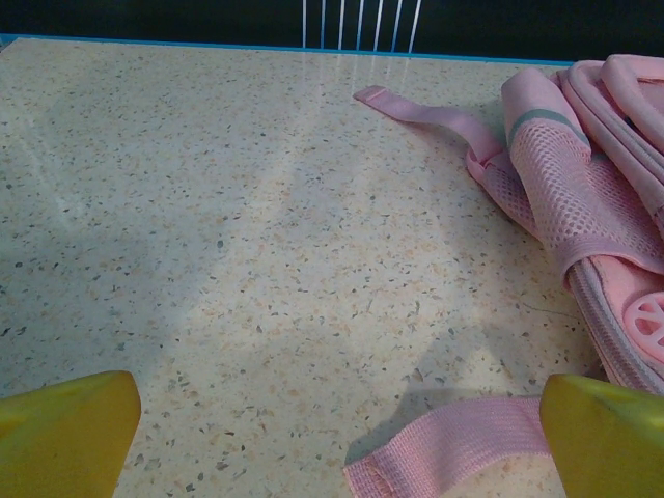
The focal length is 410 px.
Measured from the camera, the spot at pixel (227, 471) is 14.6 cm away.
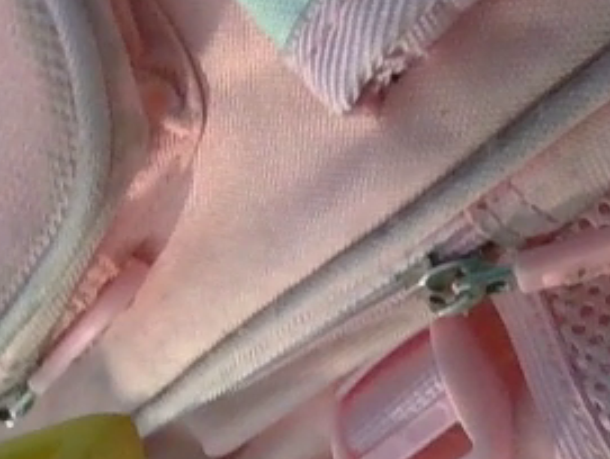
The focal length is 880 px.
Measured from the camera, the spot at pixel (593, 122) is 10.5 cm away.
